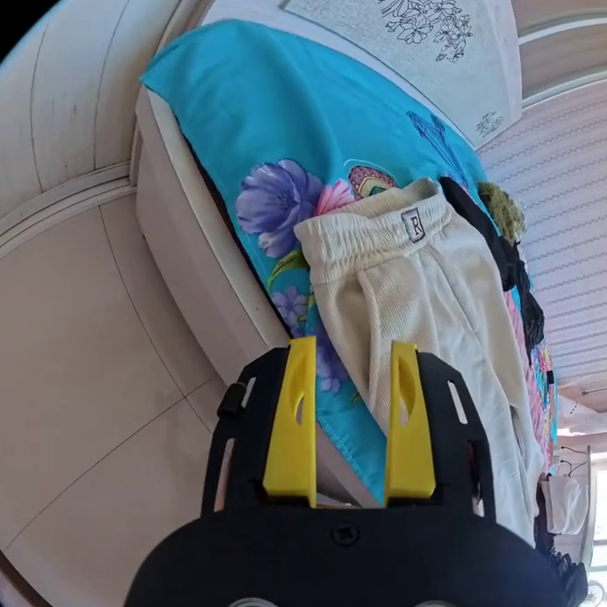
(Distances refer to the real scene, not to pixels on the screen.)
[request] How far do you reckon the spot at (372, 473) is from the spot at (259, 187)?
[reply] 36.9 cm.
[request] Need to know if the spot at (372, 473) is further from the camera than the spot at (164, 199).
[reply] No.
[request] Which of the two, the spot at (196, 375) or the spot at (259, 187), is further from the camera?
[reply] The spot at (196, 375).
